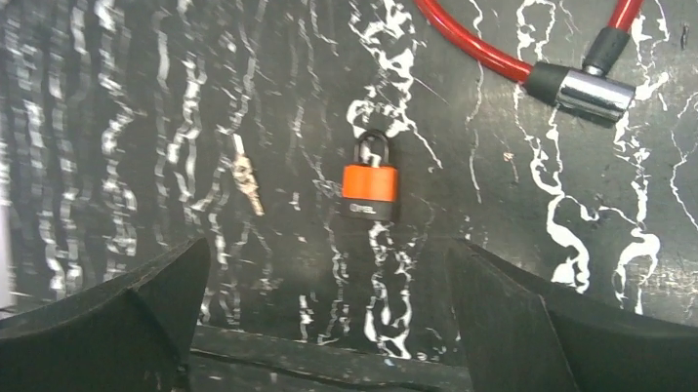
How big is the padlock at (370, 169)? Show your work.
Physical size ≈ 7.4 cm
Edge pixels: (368, 218), (372, 129)
Size in the image = sqrt((372 - 368)^2 + (218 - 129)^2) = 89 px
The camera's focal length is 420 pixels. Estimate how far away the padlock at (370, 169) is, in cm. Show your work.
Depth = focal length * physical size / size in the image = 420 * 7.4 / 89 = 34.9 cm
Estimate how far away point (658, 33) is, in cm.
26.0
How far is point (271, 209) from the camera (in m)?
0.40
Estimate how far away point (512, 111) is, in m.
0.30
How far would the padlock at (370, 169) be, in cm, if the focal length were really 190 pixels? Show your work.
Depth = focal length * physical size / size in the image = 190 * 7.4 / 89 = 15.8 cm
